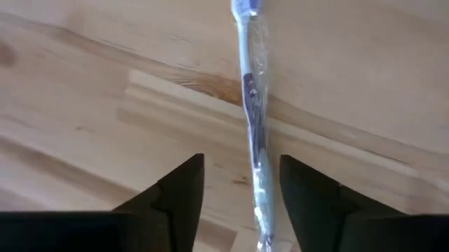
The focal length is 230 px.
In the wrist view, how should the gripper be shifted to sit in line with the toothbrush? Roughly 0.9cm right and 2.5cm up.
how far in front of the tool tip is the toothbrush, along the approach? About 5.8cm.
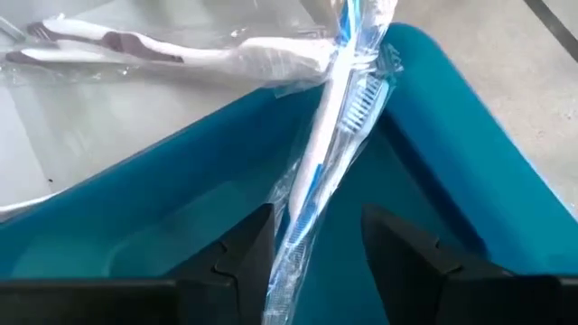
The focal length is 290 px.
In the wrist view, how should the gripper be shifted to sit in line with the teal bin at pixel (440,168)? Roughly 5.9cm right and 0.4cm up.
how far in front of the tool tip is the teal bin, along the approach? About 3.5cm.
